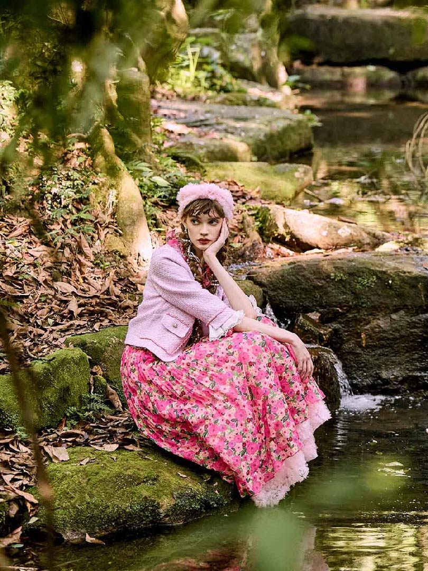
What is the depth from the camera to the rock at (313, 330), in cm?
1160.3
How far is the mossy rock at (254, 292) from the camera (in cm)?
1171.7
